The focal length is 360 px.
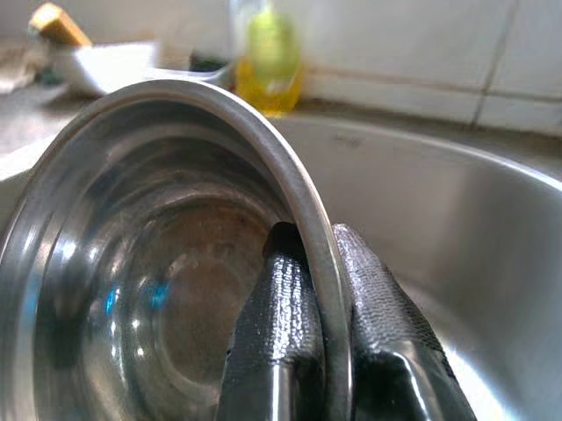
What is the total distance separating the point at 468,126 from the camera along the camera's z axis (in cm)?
35.1

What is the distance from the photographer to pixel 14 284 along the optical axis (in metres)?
0.13

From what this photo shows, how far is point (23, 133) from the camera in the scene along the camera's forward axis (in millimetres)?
322

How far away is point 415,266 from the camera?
0.37m

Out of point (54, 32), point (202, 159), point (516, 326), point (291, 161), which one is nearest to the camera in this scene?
point (291, 161)

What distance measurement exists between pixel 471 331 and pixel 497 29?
0.27 meters

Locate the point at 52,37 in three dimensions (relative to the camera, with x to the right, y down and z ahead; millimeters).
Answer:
(-231, -170, 360)

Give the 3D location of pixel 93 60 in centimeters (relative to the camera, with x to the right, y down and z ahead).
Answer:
(-19.4, -14.9, 36.8)

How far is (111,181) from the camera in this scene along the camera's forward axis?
136 millimetres

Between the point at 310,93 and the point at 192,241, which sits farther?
the point at 310,93

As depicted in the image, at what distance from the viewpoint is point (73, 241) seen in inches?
5.46

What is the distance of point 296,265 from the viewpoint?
69 millimetres

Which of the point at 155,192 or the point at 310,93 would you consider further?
the point at 310,93

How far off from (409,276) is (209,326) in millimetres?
297

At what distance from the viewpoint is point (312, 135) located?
0.37 metres

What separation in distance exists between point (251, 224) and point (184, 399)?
0.230 ft

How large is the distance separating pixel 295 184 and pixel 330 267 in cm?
1.7

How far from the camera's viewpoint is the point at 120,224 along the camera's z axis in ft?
0.48

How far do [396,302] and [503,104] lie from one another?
1.151ft

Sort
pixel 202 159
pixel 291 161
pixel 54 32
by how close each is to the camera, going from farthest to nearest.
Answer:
pixel 54 32
pixel 202 159
pixel 291 161

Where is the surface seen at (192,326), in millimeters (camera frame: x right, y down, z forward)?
(-34, 47, 136)

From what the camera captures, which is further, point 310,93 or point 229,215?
point 310,93

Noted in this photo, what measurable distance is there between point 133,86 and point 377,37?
31.4cm
